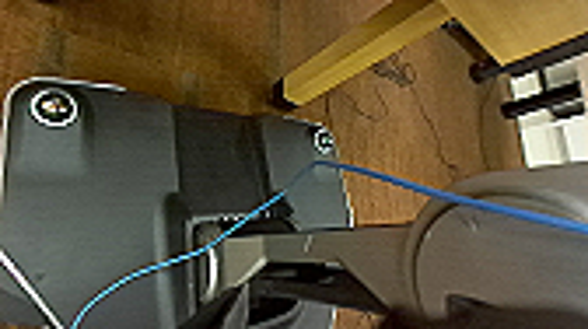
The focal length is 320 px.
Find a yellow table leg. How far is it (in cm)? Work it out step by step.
Pixel: (351, 54)
Edge pixels: (351, 30), (370, 63)
Size in the image = sqrt((370 - 351)**2 + (63 - 30)**2) = 38 px
Actual size ~ 9.7 cm
Distance = focal length * actual size / size in the image = 320 * 9.7 / 38 = 81.7 cm
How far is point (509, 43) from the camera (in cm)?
52.4
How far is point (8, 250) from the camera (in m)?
0.384
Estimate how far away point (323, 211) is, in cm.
73.3
